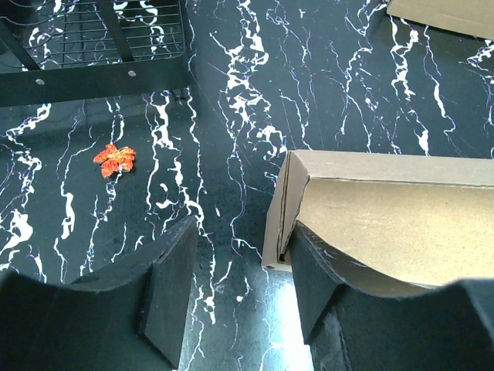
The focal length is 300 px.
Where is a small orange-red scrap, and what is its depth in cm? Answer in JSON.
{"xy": [113, 160], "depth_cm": 34.7}
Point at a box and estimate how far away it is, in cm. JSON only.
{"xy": [412, 216], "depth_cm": 14.3}
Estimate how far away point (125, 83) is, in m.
0.338
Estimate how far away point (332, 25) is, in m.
0.419
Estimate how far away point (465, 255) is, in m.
0.151
